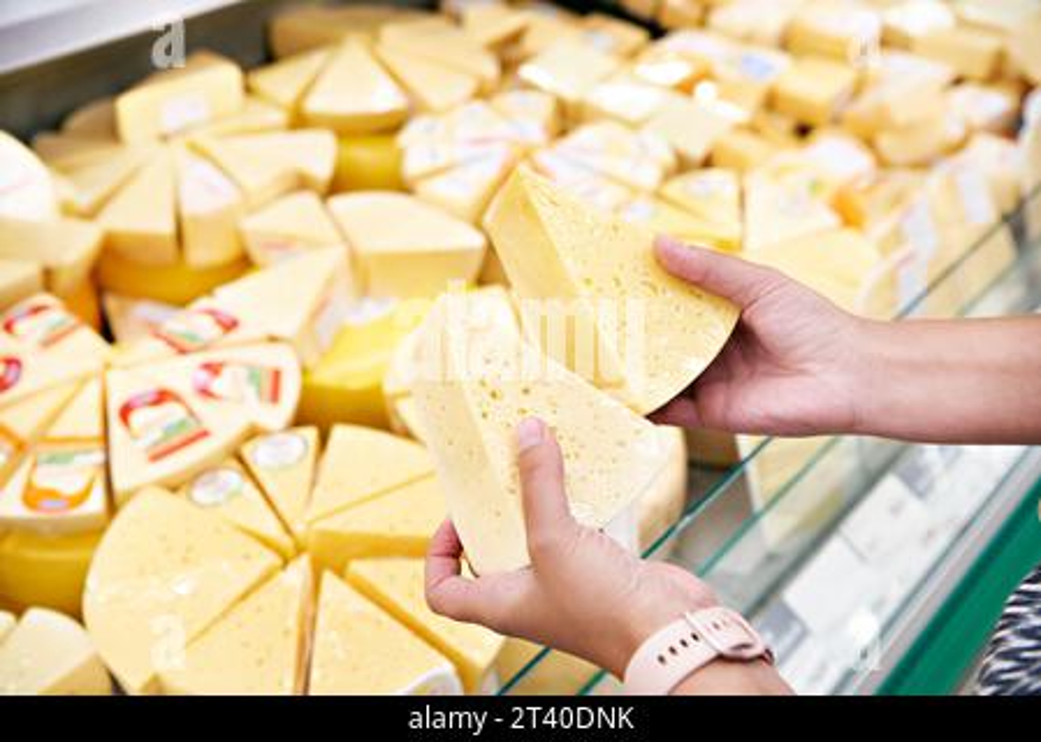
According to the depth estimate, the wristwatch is 685 millimetres from the camera.
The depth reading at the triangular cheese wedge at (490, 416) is 821 millimetres.
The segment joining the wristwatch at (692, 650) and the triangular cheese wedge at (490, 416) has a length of 191 millimetres.
